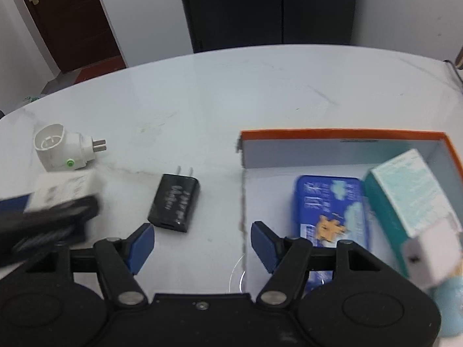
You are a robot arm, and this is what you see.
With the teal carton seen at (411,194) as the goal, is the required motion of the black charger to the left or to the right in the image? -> Right.
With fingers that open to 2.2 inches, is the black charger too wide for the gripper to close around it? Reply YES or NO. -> NO.
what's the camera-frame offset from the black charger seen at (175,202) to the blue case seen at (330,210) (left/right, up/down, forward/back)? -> Right 4.5 inches, down 0.1 inches and back 1.7 inches.
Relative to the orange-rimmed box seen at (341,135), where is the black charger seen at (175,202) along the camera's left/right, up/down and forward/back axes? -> Left 5.6 inches, down 2.2 inches and forward 0.7 inches.
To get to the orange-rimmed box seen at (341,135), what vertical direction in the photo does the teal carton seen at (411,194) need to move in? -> Up.
